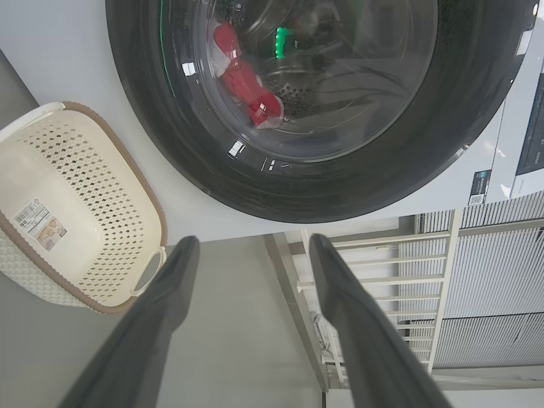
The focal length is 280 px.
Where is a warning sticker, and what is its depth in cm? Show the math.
Location: (40, 224)
Endpoints: (23, 207), (57, 241)
Apparent size = sqrt((57 - 23)**2 + (241 - 207)**2) = 48 px
True size ~ 7.6 cm
Depth = focal length * true size / apparent size = 280 * 7.6 / 48 = 44.3 cm
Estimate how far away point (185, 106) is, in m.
0.39
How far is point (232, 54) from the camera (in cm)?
42.0
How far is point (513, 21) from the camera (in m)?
0.26
